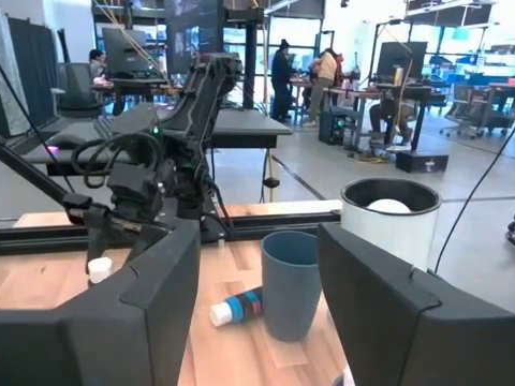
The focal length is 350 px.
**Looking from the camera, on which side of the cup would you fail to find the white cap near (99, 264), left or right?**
right

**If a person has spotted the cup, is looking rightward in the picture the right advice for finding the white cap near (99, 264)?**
no

